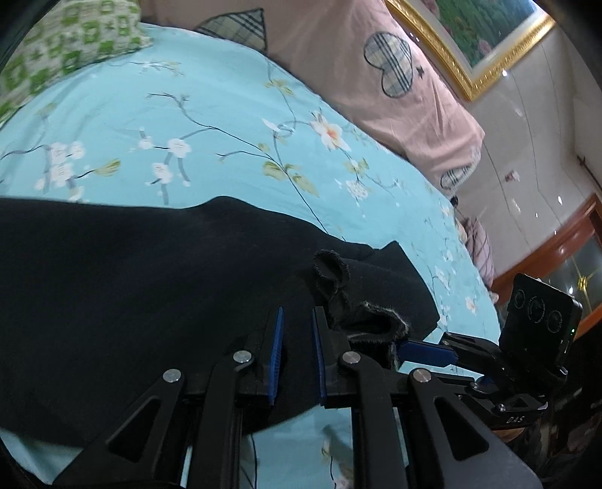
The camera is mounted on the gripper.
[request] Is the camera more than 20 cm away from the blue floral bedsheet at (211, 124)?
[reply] Yes.
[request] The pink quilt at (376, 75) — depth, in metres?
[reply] About 0.432 m.
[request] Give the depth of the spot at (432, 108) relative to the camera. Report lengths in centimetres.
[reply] About 53.1 cm.
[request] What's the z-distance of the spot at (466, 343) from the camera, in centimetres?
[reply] About 16.8 cm.
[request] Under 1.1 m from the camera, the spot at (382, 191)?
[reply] Yes.
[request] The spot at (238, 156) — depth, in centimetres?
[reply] About 24.0 cm.
